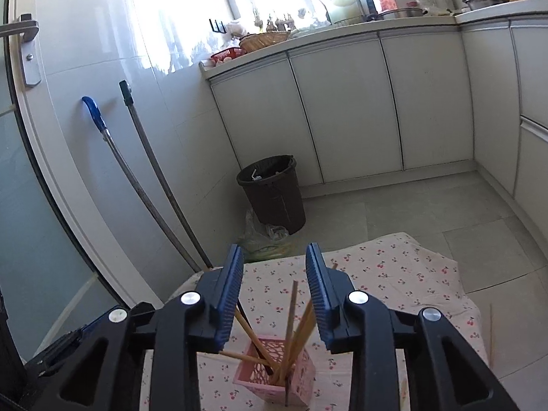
Does the bin measure less than 380 millimeters from side to side? -> yes
Between the chopstick seen at (279, 376) and the basket seen at (252, 42), which is at greater depth? Use a full sentence. -> Between the chopstick seen at (279, 376) and the basket seen at (252, 42), the one lying at greater depth is the basket.
What depth would a depth sensor at the camera report for the bin in mm? Use a full sentence. -> In camera coordinates, the bin has a depth of 974 millimeters.
